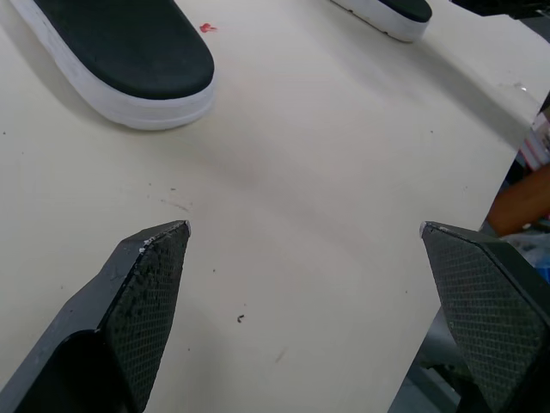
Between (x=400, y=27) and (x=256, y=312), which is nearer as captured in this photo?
(x=256, y=312)

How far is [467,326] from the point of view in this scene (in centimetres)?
7.8

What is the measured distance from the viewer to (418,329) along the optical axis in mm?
185

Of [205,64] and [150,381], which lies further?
[205,64]

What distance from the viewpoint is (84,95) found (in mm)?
166

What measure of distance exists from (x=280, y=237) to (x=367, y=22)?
0.29 metres

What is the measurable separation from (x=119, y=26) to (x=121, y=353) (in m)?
0.19

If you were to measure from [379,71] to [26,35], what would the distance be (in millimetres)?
270

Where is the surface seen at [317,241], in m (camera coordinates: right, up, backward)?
(0.022, -0.019, -0.188)

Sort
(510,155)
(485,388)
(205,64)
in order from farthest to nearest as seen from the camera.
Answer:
1. (510,155)
2. (205,64)
3. (485,388)

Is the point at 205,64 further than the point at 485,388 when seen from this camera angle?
Yes

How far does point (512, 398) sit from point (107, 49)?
0.20 metres

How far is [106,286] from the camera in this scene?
0.06m

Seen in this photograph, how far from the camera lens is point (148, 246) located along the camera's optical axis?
2.91 inches

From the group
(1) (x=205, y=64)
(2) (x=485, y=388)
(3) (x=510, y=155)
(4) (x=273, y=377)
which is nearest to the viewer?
(2) (x=485, y=388)

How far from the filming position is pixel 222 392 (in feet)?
0.41

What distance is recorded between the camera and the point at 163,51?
187 mm

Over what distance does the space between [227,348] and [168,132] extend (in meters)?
0.12

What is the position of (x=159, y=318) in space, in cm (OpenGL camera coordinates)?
(-2.7, -2.6, -7.7)

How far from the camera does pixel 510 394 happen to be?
63mm

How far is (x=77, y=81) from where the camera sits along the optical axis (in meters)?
0.16

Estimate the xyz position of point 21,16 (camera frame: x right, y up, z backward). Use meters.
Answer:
(-0.146, 0.108, -0.188)

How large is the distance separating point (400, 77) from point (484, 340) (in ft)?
1.00
